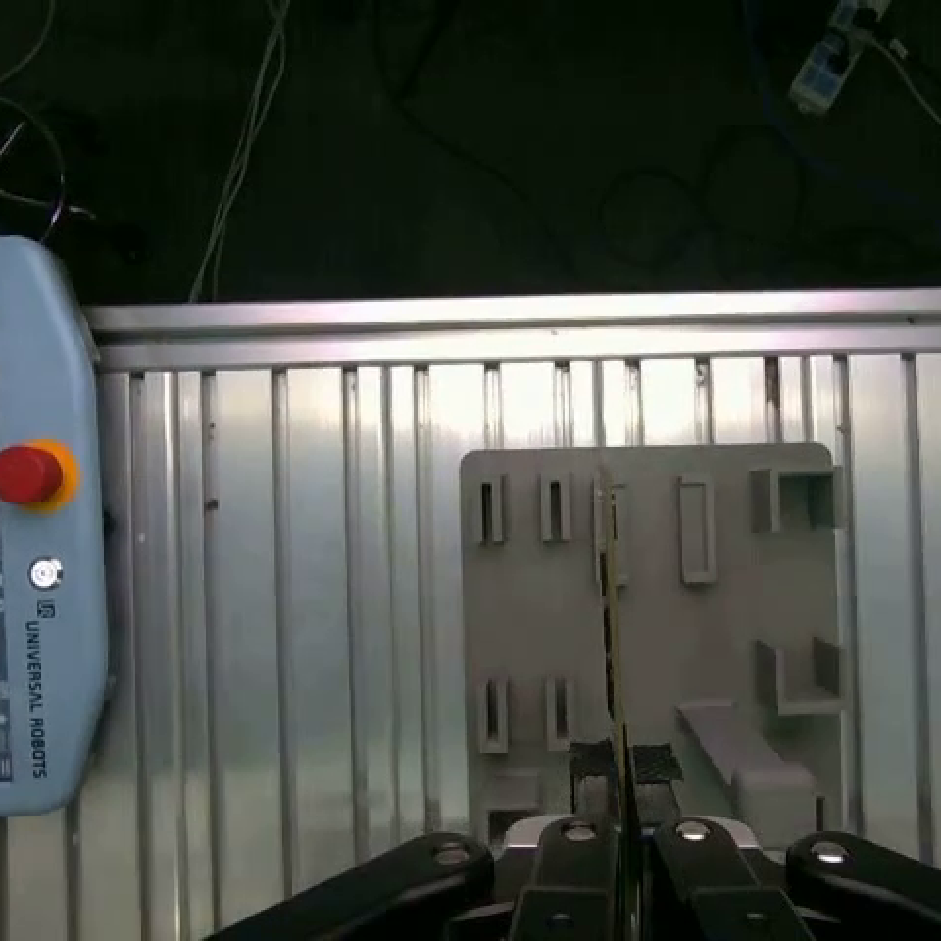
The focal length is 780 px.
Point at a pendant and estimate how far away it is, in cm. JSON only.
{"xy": [16, 549], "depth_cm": 38.9}
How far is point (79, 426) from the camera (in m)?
0.391
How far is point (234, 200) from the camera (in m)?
1.257
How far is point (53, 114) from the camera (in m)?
1.261
